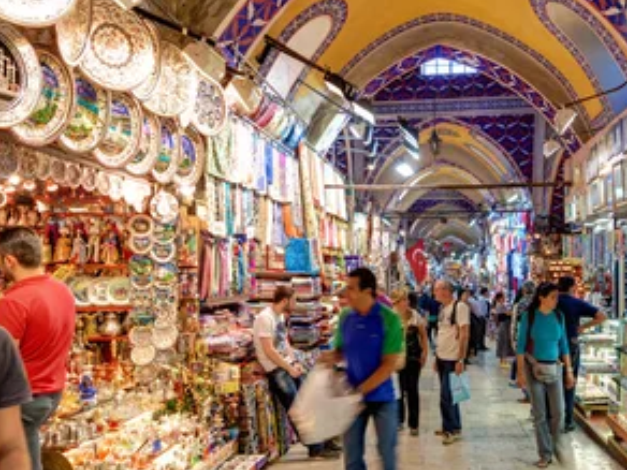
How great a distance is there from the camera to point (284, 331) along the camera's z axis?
249 inches

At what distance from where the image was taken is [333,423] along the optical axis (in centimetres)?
365

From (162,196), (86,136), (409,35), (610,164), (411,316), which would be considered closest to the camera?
(86,136)

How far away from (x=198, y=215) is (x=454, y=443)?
3.08 meters

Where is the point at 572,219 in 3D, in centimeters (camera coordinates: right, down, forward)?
(465, -28, 1104)

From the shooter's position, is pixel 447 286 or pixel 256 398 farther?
pixel 447 286

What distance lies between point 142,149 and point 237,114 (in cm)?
194

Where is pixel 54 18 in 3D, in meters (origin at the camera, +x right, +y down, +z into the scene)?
(-1.28, -1.09, 3.65)

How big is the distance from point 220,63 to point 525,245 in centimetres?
1125

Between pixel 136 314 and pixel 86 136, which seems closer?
pixel 86 136

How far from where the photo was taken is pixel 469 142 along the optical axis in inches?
720

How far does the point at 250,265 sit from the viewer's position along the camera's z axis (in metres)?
7.06

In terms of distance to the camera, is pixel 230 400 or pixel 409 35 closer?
pixel 230 400

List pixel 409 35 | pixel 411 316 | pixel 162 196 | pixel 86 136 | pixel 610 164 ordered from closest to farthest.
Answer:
pixel 86 136 < pixel 162 196 < pixel 411 316 < pixel 610 164 < pixel 409 35

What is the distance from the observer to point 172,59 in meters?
5.25

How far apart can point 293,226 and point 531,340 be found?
4.15 meters

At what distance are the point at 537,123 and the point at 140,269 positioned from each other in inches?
476

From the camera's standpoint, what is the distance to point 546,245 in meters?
11.9

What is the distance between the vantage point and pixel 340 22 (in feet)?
27.6

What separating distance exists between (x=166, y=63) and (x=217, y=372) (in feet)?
8.06

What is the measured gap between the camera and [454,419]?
5988 millimetres

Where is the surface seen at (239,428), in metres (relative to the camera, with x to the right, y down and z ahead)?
(-0.59, 1.61, 5.47)

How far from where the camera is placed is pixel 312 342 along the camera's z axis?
23.5 ft
